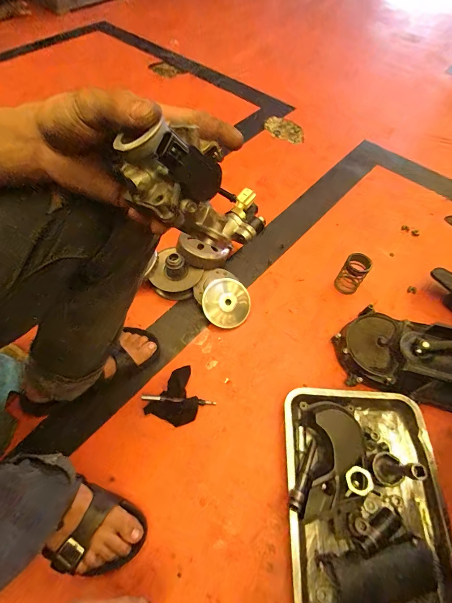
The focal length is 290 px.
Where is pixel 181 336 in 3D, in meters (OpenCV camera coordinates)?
(-0.102, 0.081, 0.680)

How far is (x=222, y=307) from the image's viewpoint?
2.212 feet

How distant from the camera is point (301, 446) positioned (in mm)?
538

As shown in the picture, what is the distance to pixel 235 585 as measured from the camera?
466 millimetres

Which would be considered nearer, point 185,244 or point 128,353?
point 128,353

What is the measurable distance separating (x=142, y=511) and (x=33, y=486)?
0.213 metres

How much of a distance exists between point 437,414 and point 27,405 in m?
0.836

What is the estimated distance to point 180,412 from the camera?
583 millimetres

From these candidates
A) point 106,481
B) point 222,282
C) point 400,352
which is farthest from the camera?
point 222,282

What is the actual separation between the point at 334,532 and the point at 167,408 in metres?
0.359

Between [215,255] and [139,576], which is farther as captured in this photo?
[215,255]

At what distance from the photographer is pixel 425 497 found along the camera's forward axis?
512mm

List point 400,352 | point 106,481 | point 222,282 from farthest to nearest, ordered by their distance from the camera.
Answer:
point 222,282 > point 400,352 > point 106,481

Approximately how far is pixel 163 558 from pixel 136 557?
0.043 m

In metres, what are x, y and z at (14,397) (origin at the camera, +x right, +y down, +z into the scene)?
(-0.423, 0.192, 0.587)

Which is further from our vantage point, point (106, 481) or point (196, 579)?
point (106, 481)

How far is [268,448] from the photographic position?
555mm

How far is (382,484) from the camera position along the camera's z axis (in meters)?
0.512

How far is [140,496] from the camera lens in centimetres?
52.5

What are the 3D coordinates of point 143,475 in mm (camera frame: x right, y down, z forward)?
(-152, 321, 542)

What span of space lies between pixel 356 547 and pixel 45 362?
0.583m

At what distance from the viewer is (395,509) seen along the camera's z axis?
0.513 metres

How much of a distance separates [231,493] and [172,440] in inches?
5.61
